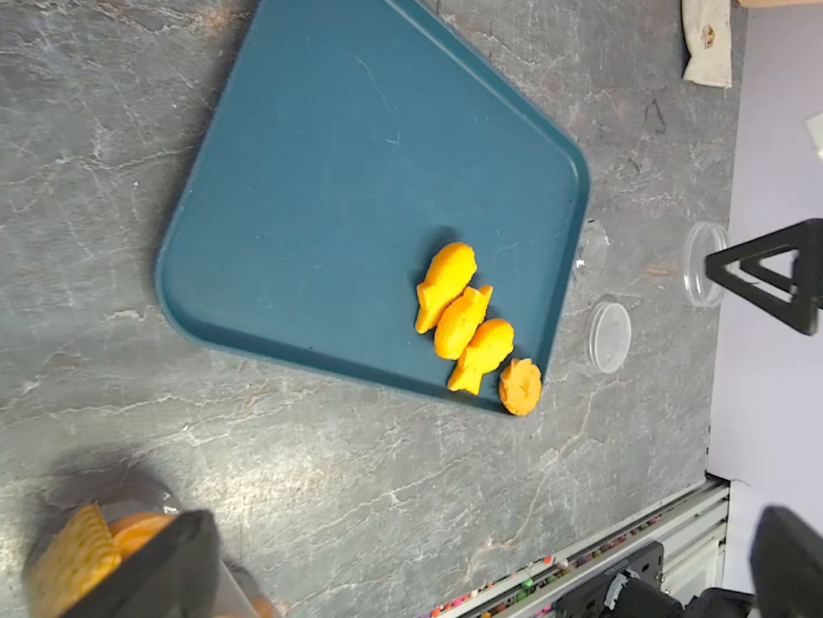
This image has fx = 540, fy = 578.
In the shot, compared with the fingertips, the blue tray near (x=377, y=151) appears higher.
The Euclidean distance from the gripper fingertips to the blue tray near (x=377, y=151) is 10.4 inches.
